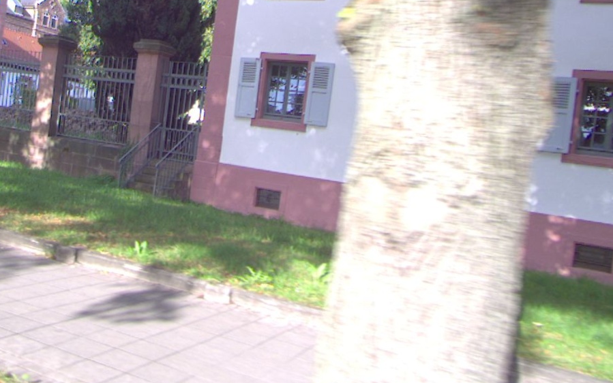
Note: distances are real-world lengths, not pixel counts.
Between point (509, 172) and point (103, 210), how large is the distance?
27.1 ft

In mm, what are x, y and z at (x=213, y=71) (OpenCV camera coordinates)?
(-2250, -2816, 16142)

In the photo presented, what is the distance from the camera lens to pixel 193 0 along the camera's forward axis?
17.8 meters

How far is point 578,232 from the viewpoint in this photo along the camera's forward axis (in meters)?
13.6

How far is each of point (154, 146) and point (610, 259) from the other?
10.0 metres

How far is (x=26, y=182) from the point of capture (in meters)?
12.0

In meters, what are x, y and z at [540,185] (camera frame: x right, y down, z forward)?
(0.64, -0.02, 2.08)

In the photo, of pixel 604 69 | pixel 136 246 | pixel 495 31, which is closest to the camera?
pixel 495 31

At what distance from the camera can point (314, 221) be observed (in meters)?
15.2

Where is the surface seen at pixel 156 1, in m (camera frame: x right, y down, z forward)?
(-3.90, -4.80, 17.02)

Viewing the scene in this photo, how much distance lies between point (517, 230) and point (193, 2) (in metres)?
17.0

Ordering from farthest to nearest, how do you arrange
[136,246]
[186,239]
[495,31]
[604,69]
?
[604,69] → [186,239] → [136,246] → [495,31]

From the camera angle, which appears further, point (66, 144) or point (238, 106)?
point (66, 144)

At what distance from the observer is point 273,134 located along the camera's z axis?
51.5 ft

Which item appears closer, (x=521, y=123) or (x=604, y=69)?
(x=521, y=123)

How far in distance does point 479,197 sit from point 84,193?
35.4ft

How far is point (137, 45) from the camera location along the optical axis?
54.6 feet

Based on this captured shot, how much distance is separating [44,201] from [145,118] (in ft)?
24.5

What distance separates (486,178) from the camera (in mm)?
1895

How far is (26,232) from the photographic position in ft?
23.5

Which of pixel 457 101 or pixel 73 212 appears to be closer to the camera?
pixel 457 101

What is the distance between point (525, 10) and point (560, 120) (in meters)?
0.32

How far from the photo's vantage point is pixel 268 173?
15660 mm
